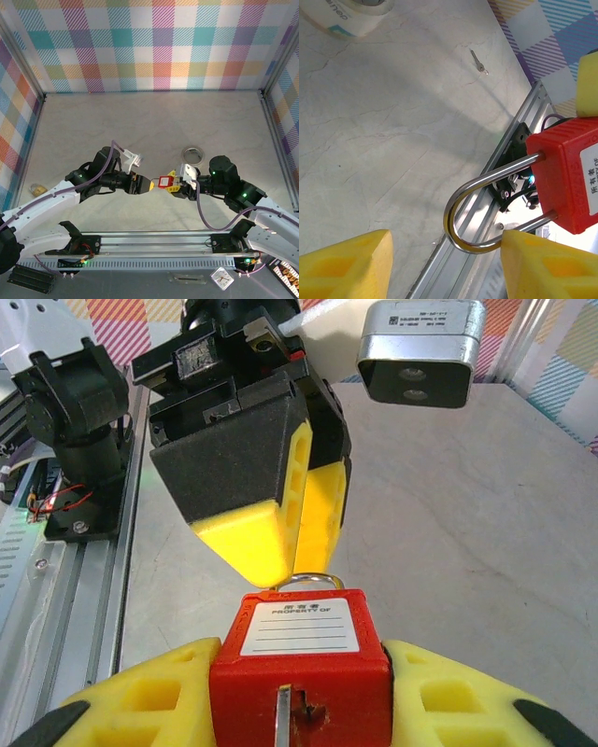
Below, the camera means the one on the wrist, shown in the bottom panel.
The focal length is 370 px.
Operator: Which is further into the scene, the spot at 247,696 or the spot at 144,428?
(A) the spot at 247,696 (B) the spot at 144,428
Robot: B
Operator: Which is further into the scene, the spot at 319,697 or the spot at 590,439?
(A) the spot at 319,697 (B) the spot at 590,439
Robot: B
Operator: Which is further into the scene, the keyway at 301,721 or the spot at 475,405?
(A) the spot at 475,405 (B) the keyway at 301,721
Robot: A
